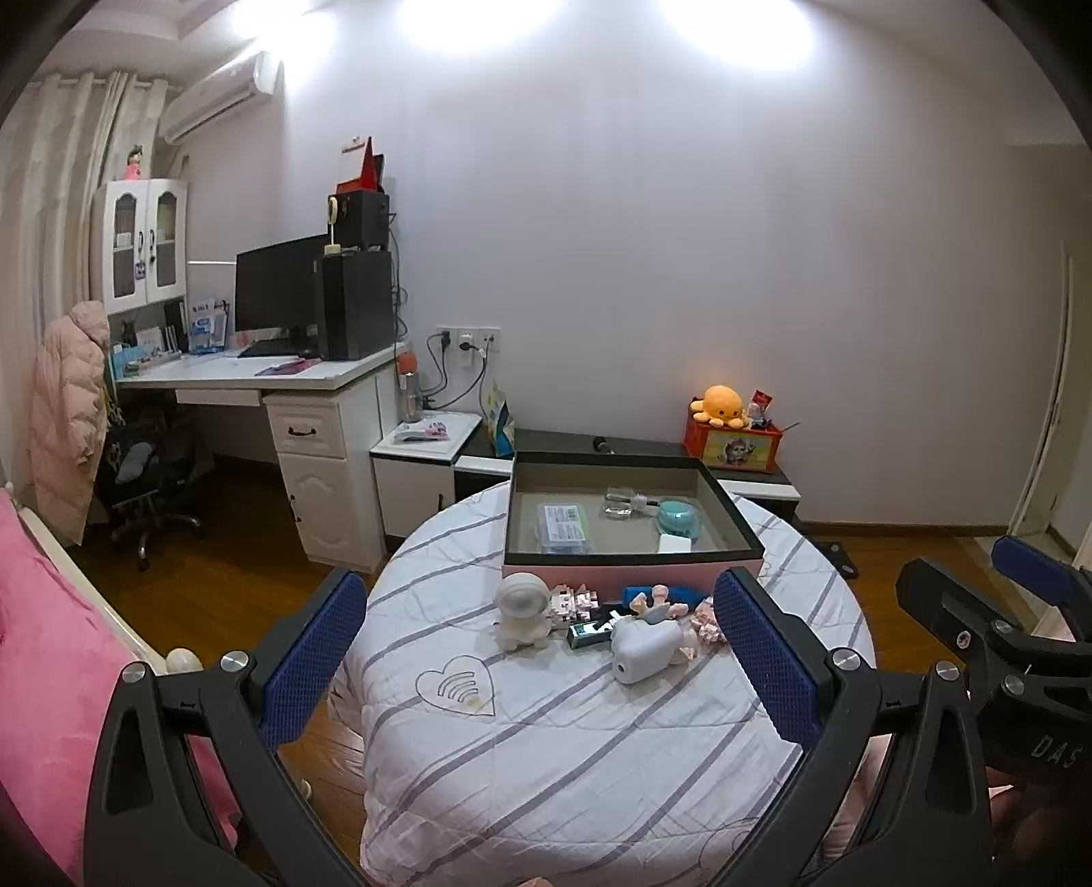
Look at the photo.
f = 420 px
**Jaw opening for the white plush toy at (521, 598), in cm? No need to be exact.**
~4 cm

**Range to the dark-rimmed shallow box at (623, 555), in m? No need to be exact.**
~0.39 m

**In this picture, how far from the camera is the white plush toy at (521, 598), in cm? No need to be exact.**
~34 cm

